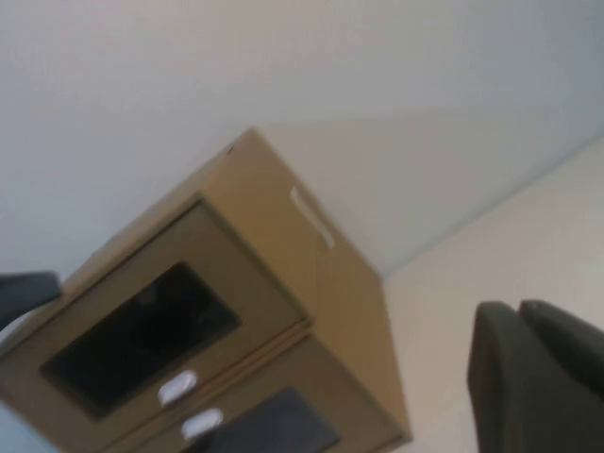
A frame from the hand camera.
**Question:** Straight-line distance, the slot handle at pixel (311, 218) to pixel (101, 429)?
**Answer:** 30.6 cm

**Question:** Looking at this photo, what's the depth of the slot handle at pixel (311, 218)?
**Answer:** 65.3 cm

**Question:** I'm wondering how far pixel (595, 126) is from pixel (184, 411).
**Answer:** 58.0 cm

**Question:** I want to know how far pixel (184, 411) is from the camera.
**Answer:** 50.0 cm

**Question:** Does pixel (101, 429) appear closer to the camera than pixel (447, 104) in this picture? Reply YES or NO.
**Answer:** YES

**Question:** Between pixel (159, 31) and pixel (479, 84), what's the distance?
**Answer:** 37.2 cm

